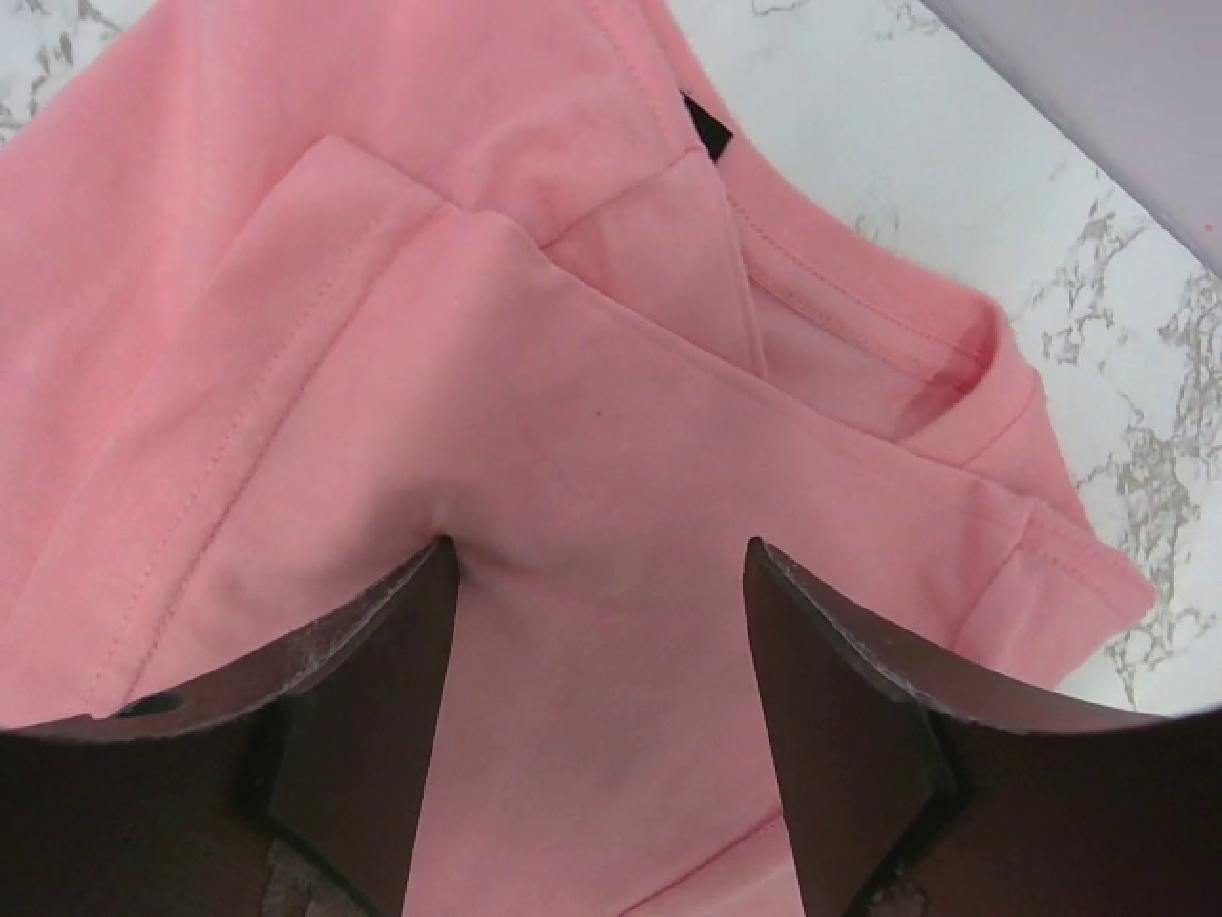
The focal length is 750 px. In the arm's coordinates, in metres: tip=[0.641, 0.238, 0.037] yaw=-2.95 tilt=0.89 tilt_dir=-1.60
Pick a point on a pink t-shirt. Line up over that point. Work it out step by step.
Pink t-shirt: at (575, 383)
Spot straight below the gripper: (595, 563)
Gap right in the picture: about -0.004 m
Gap up in the picture: about 0.036 m
Picture right, in the arm's axes = (cos(yaw), sin(yaw)) = (cos(-2.95), sin(-2.95)) = (-0.982, -0.190)
Picture up, in the arm's axes = (-sin(yaw), cos(yaw)) = (0.190, -0.982)
Move = gap right * picture right + gap up * picture up = -0.004 * (-0.982, -0.190) + 0.036 * (0.190, -0.982) = (0.011, -0.035) m
New position = tip + move = (0.641, 0.238) + (0.011, -0.035) = (0.652, 0.203) m
Distance to move = sqrt(0.011^2 + (-0.035)^2) = 0.037 m
Lined up already (within 0.02 m)? 0.037 >= 0.02, so no
